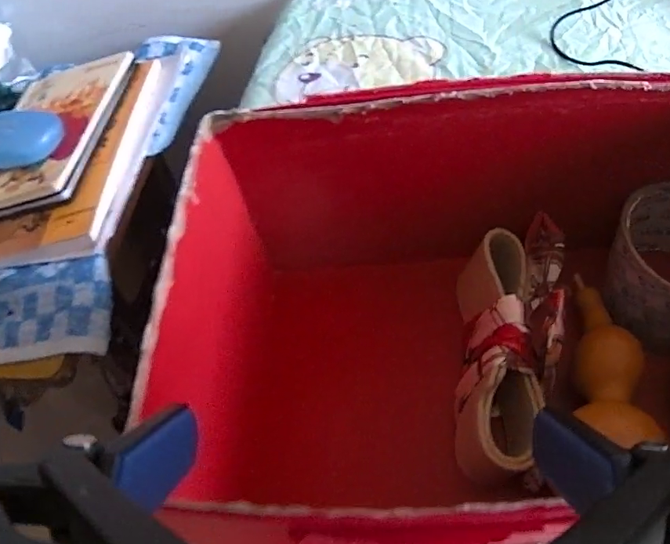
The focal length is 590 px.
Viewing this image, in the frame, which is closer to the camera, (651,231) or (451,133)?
(451,133)

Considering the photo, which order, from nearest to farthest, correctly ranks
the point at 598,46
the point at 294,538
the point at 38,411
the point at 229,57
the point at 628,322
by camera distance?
the point at 294,538 < the point at 628,322 < the point at 598,46 < the point at 229,57 < the point at 38,411

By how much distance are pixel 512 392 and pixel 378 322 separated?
0.322ft

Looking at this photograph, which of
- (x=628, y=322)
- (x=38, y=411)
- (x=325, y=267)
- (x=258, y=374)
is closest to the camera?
(x=628, y=322)

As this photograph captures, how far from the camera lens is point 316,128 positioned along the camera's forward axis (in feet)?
0.904

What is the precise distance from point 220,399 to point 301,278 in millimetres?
122

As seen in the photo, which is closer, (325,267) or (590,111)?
(590,111)

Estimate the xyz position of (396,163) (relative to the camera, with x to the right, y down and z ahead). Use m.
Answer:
(0.031, -0.055, 0.293)

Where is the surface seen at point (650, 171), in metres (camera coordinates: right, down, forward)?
(0.172, -0.055, 0.283)

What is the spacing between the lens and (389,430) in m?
0.298

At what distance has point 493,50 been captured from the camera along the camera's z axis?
0.483 meters

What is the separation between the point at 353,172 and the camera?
0.979ft

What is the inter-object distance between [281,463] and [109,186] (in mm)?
288

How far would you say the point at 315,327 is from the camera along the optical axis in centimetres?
34.5

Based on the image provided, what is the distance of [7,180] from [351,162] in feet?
1.182

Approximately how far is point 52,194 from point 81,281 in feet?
0.286

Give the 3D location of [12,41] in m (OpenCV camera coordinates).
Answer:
(-0.465, -0.325, 0.692)

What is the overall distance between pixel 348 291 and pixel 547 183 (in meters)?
0.135

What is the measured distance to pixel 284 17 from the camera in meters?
0.585

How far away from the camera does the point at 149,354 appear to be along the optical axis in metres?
0.200

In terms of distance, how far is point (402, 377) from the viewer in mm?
315

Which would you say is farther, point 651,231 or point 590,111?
point 651,231

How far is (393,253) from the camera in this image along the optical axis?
35.3cm
